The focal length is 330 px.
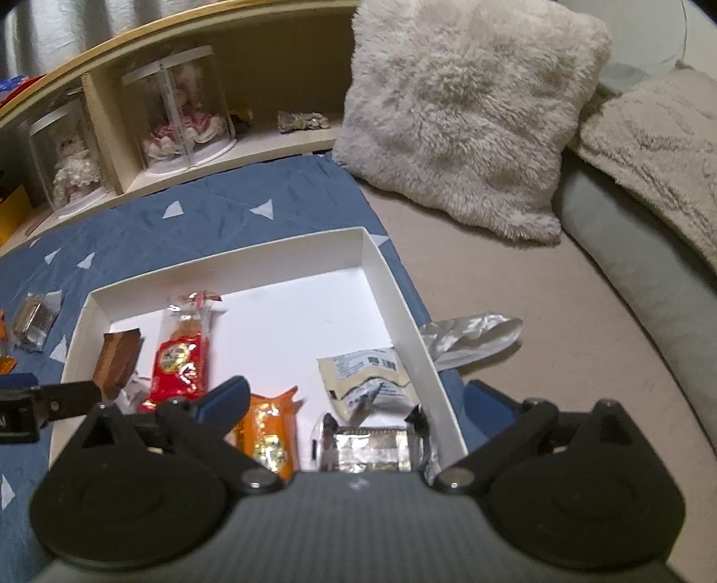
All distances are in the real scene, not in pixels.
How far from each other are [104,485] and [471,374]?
29.5 centimetres

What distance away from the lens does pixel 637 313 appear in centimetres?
32.0

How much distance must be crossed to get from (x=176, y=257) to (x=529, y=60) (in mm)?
499

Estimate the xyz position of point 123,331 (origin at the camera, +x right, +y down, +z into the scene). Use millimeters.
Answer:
(-253, 29, 294)

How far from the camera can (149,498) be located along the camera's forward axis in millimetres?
43

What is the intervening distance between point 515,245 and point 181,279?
41.3 cm

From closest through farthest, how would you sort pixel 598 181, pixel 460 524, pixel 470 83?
pixel 460 524
pixel 470 83
pixel 598 181

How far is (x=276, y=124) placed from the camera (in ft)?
2.098

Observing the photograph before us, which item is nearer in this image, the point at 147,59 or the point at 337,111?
the point at 147,59

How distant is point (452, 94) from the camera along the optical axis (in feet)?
1.071

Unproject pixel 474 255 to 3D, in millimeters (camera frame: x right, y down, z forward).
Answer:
(145, -62, 399)

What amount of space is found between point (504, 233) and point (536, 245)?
0.199 feet

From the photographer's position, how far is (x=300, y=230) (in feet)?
1.300

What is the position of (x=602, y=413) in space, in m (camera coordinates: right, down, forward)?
(0.067, 0.030, 0.071)

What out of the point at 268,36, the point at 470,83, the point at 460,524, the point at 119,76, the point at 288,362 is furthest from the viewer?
the point at 268,36

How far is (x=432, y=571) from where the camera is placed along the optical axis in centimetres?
3.5

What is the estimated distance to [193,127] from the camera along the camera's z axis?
483 mm

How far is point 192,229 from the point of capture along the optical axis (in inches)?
16.06

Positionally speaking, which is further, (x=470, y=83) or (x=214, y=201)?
(x=214, y=201)

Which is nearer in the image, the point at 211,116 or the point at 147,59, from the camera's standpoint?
the point at 147,59

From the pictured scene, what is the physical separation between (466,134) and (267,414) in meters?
0.367

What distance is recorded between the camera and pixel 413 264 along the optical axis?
0.387m

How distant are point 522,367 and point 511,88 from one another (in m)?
0.316
